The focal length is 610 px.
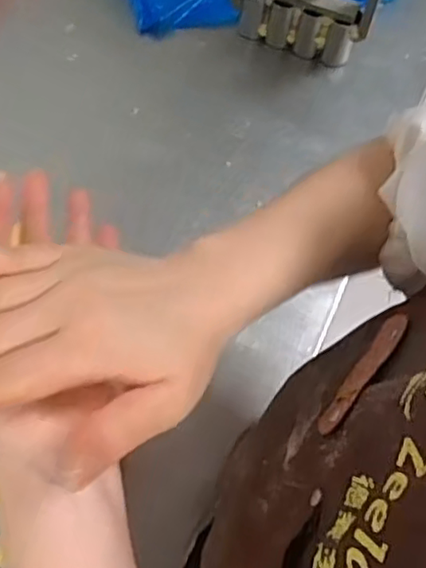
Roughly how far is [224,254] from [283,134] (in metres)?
0.45

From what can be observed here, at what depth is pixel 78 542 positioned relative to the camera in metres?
0.29

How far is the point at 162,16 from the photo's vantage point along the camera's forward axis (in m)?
0.80

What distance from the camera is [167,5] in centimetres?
80.4

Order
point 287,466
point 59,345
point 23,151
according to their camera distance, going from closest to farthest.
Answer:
point 59,345 < point 287,466 < point 23,151

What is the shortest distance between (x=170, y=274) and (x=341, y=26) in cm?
57.2

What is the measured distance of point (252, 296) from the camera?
323mm

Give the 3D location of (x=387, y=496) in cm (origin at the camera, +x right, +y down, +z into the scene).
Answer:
(6.3, 7.6, 25.0)

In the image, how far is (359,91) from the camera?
79.6cm

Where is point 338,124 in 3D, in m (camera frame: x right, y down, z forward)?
(0.153, -0.198, 0.759)

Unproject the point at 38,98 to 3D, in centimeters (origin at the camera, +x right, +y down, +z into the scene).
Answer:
(-22.6, -24.1, 75.6)

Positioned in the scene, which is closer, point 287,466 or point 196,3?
point 287,466

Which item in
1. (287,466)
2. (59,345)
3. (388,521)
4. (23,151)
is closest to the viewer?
(388,521)

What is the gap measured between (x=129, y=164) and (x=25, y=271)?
521 millimetres

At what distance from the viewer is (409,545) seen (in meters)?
0.23

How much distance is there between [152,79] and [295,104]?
0.19m

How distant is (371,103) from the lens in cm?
78.3

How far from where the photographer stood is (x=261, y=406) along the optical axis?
64.8cm

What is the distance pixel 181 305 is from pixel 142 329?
0.03 metres

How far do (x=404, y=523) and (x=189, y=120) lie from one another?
60.8 centimetres

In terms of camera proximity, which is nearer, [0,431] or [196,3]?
[0,431]

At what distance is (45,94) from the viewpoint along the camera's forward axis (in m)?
0.76

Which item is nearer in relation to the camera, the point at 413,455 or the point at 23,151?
the point at 413,455
